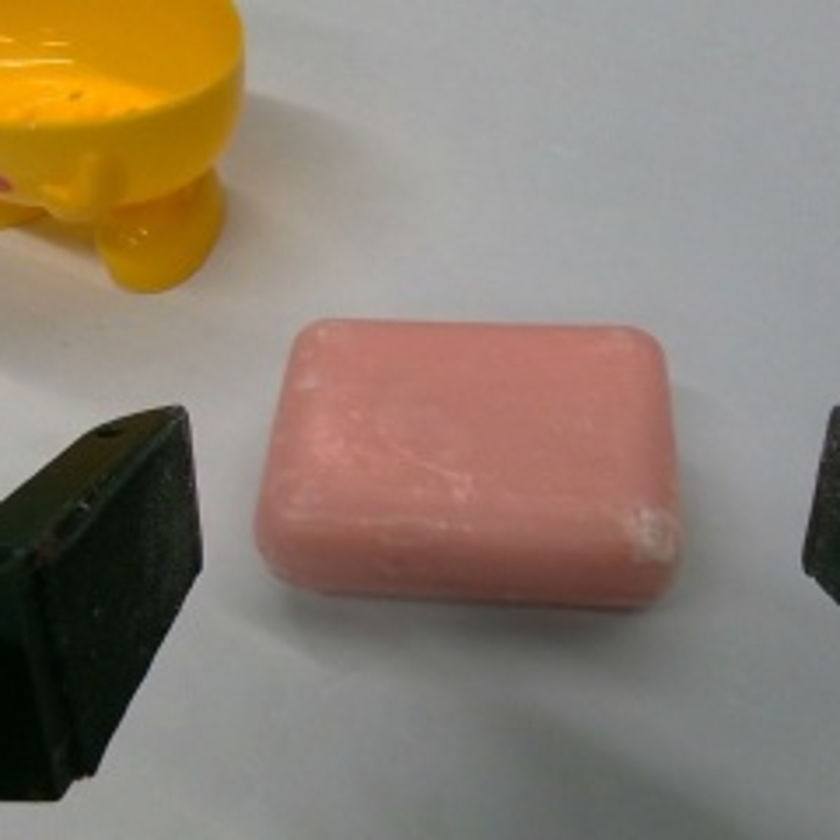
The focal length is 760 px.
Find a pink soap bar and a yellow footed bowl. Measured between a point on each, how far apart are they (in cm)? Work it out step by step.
Pink soap bar: pixel (470, 481), depth ≈ 13.4 cm
Yellow footed bowl: pixel (57, 103), depth ≈ 21.2 cm
Gap in the image plane ≈ 15.0 cm
Depth gap = 21.2 - 13.4 = 7.8 cm
Total distance = √(gap in the image plane² + depth gap²) = √(15.0² + 7.8²) = 16.9 cm
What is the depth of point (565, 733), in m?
0.14
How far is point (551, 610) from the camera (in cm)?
15.2
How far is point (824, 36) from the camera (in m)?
0.25
